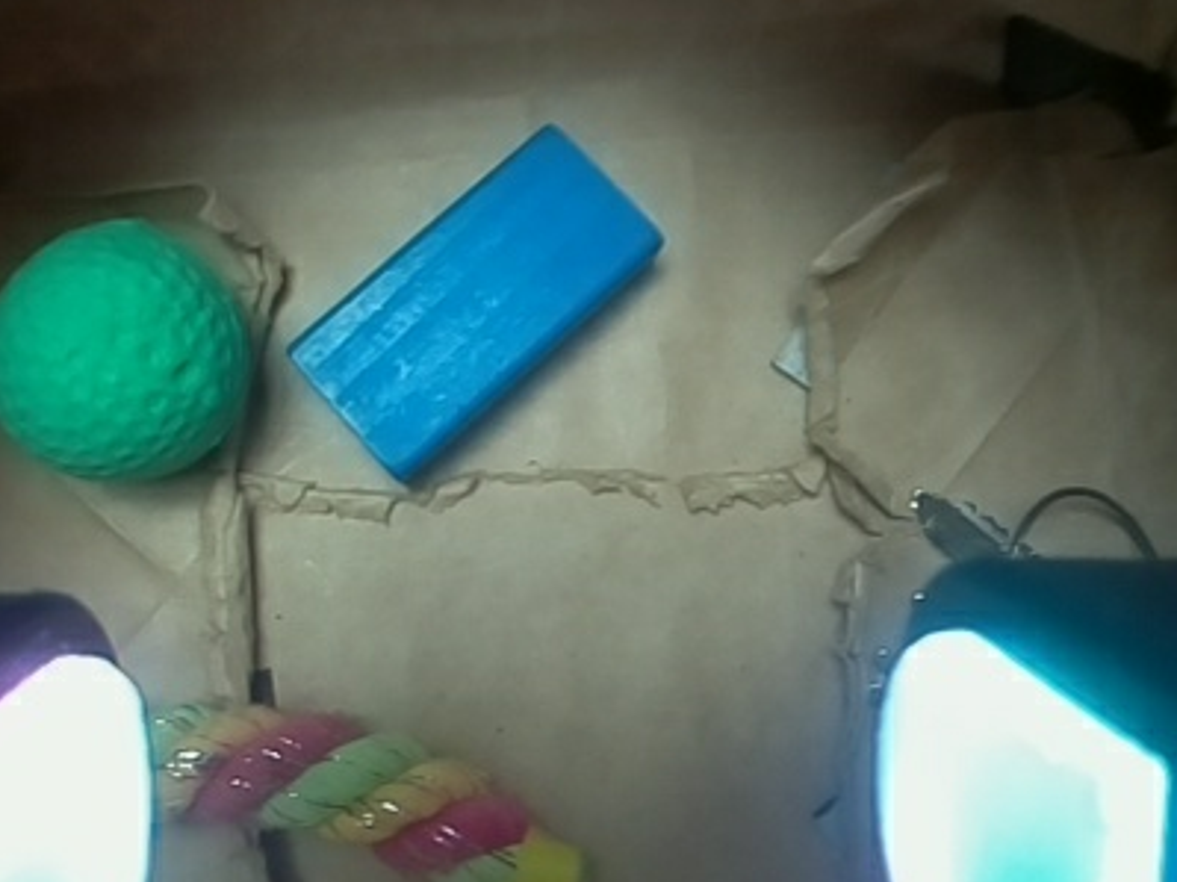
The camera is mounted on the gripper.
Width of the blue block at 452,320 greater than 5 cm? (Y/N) N
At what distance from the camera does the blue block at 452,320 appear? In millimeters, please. 166 mm
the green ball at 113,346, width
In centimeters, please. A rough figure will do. 4 cm
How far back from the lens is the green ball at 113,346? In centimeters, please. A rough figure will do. 14 cm
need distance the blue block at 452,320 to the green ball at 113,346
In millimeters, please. 55 mm
